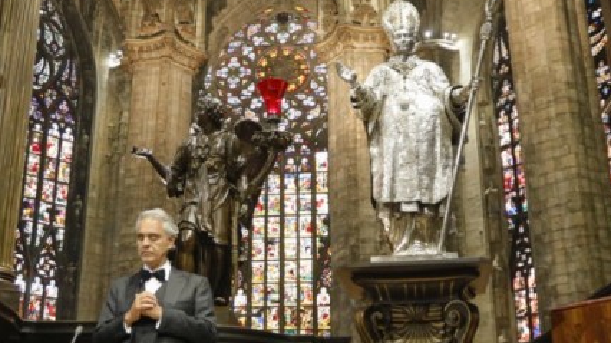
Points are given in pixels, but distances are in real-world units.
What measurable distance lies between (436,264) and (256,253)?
15.3 meters

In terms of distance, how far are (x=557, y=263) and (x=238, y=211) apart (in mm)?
5877

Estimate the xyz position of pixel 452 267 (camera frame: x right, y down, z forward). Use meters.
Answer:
(0.74, 0.48, 3.84)

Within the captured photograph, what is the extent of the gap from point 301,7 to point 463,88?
16.7 metres

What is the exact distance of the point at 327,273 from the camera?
1796cm

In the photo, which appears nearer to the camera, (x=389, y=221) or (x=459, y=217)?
(x=389, y=221)

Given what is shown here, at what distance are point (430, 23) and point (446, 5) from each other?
656mm

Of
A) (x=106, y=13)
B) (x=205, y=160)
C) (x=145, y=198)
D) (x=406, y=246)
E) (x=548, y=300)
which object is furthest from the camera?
(x=106, y=13)

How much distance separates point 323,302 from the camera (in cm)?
1818

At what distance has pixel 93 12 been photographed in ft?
64.4

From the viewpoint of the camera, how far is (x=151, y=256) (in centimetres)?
294

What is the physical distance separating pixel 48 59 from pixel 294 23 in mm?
6371

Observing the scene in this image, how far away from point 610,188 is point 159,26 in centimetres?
912

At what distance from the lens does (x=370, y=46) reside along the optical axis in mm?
15188

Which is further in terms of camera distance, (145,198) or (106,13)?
(106,13)

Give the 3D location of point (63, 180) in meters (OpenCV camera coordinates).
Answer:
(-5.61, 0.21, 17.98)

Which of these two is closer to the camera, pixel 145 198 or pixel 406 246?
pixel 406 246

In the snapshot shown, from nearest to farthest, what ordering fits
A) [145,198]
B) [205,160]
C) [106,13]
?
[205,160] → [145,198] → [106,13]

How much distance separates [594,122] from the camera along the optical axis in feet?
35.2

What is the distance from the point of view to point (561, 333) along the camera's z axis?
3.86 meters

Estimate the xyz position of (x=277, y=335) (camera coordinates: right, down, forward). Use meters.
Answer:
(-0.16, 0.92, 4.32)

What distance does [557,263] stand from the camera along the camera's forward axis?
33.2ft

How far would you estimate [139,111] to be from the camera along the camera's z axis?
14.9m
